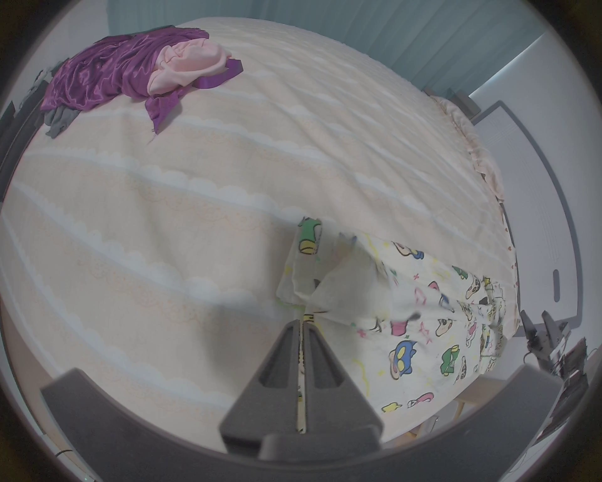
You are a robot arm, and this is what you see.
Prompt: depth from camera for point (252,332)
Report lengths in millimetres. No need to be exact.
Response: 103 mm.

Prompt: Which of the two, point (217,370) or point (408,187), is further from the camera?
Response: Point (408,187).

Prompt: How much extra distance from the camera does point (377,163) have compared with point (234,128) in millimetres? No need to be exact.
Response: 44 mm.

